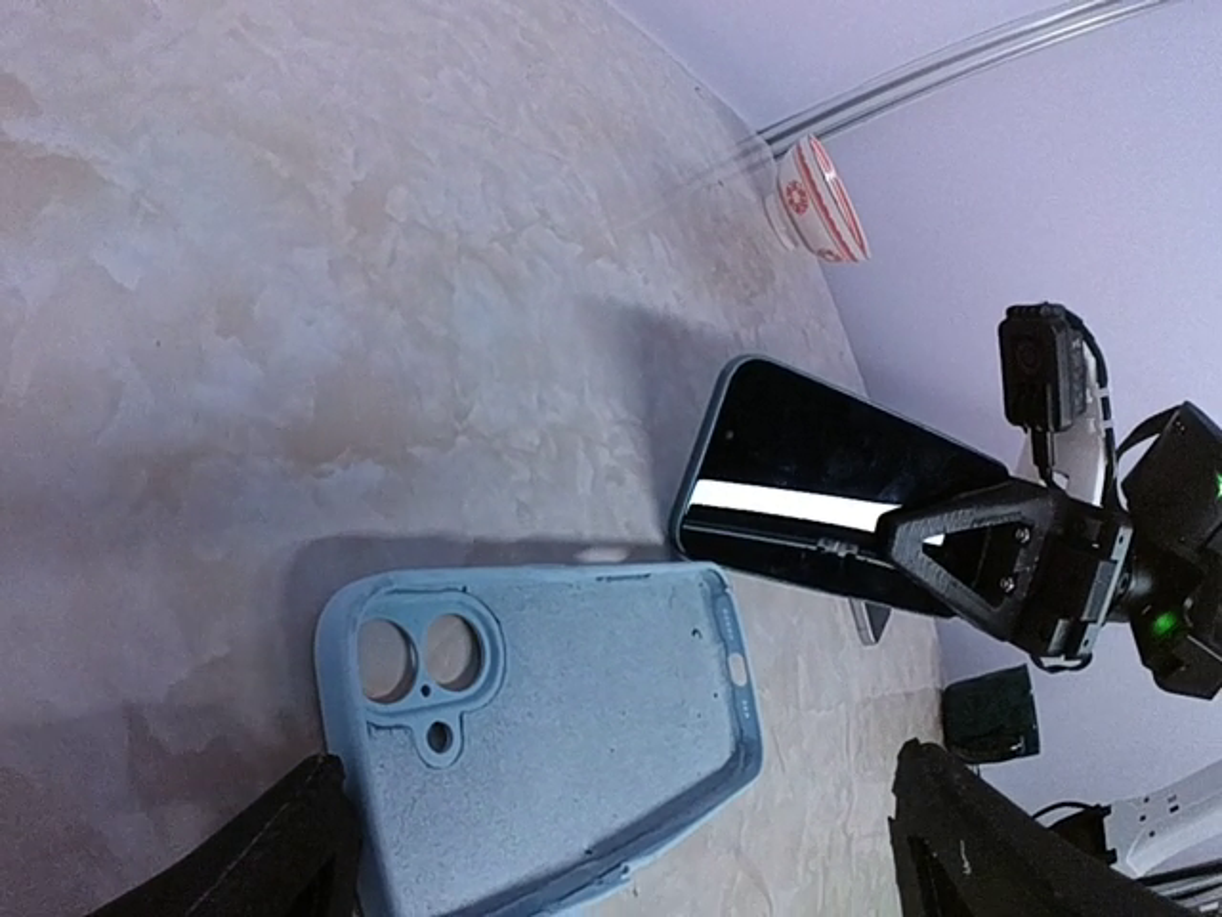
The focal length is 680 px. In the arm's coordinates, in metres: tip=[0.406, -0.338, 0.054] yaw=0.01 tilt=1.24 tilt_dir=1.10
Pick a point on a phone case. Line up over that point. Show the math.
Phone case: pixel (604, 726)
Where the gripper would land: (446, 796)
Gap right in the image: about 0.049 m
Gap up in the image: about 0.020 m
Image right, in the arm's axes = (cos(yaw), sin(yaw)) = (cos(0.01), sin(0.01)) = (1.000, 0.010)
Image up, in the arm's axes = (-sin(yaw), cos(yaw)) = (-0.010, 1.000)
Move = gap right * image right + gap up * image up = 0.049 * (1.000, 0.010) + 0.020 * (-0.010, 1.000) = (0.049, 0.020) m
New position = tip + move = (0.406, -0.338) + (0.049, 0.020) = (0.455, -0.318) m
Distance to move = sqrt(0.049^2 + 0.020^2) = 0.053 m
Already lined up (within 0.02 m)? 0.053 >= 0.02, so no
